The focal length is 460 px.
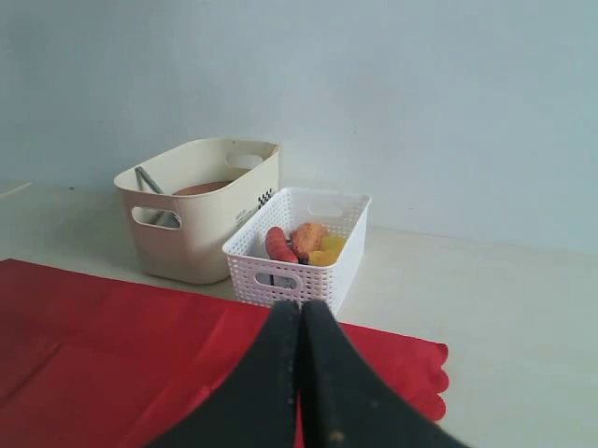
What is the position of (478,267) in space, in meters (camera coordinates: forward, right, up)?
(0.661, 0.259, -0.089)

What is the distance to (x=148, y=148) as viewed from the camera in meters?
0.917

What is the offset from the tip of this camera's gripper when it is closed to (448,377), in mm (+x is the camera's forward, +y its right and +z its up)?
(359, 155, -144)

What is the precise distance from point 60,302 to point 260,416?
64.0cm

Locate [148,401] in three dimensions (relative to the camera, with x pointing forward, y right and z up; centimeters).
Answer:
(46.3, -14.9, -19.6)

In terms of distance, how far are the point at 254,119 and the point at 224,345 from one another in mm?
406

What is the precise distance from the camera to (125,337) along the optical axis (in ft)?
1.804

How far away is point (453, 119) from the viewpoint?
2.171ft

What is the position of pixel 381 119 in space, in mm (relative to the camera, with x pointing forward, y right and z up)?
(703, 129, 131)

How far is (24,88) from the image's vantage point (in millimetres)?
972

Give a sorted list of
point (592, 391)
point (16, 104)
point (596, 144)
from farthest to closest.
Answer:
1. point (16, 104)
2. point (596, 144)
3. point (592, 391)

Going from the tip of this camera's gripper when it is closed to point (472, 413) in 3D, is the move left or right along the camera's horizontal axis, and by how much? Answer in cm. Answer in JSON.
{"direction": "right", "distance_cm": 16.3}

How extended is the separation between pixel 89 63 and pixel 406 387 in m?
0.790

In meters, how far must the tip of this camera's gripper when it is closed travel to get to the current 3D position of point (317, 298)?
0.426

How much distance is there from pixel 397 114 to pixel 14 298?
0.600 metres

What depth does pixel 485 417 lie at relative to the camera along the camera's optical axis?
43.4 cm

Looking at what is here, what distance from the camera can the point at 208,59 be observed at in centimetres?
77.0

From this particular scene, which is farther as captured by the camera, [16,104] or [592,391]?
[16,104]

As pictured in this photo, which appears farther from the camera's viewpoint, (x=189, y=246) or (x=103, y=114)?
(x=103, y=114)

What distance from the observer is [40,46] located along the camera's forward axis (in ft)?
2.952

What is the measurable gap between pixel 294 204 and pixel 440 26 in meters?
0.331

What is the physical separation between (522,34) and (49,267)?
0.736 metres

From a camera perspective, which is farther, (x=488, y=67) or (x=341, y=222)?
(x=341, y=222)

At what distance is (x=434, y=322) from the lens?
55.9 centimetres

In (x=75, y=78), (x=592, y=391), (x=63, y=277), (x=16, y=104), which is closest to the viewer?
(x=592, y=391)

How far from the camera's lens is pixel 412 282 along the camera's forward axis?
0.636m

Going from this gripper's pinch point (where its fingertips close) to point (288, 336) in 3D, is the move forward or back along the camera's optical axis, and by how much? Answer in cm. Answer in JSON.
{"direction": "back", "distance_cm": 2.5}
